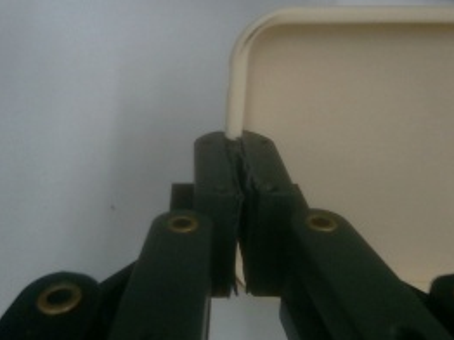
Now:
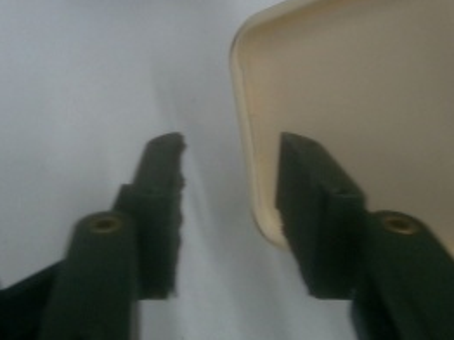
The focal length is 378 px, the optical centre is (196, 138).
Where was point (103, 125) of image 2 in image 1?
[152, 114]
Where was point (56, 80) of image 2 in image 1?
[113, 61]
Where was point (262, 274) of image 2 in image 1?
hidden
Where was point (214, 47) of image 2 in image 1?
hidden
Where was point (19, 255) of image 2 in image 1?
[58, 226]
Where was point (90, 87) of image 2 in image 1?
[145, 74]
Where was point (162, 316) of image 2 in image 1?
hidden
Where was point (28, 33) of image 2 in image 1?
[92, 9]
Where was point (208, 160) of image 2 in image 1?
hidden
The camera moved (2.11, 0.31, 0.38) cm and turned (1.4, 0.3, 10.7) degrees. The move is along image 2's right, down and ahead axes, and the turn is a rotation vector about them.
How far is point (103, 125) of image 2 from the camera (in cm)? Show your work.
In image 1: (152, 114)
Lens distortion: small
Without the rotation = (152, 114) rotated by (-1.4, -0.3, -10.7) degrees = (147, 132)
Parallax in x = 147 - 103 = 44 px
Pixels from centre = 147 - 196 = -49 px
Depth = (focal length × move right - pixels from centre × move ahead) / parallax = (378 × 2.11 - (-49) × 0.38) / 44 = (797.58 - (-18.62)) / 44 = 816.2 / 44 = 18.6 cm
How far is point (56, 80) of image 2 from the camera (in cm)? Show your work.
In image 1: (113, 61)
Lens distortion: small
Without the rotation = (113, 61) rotated by (-1.4, -0.3, -10.7) degrees = (99, 87)
Parallax in x = 99 - 56 = 43 px
Pixels from centre = 99 - 196 = -97 px
Depth = (focal length × move right - pixels from centre × move ahead) / parallax = (378 × 2.11 - (-97) × 0.38) / 43 = (797.58 - (-36.86)) / 43 = 834.44 / 43 = 19.4 cm
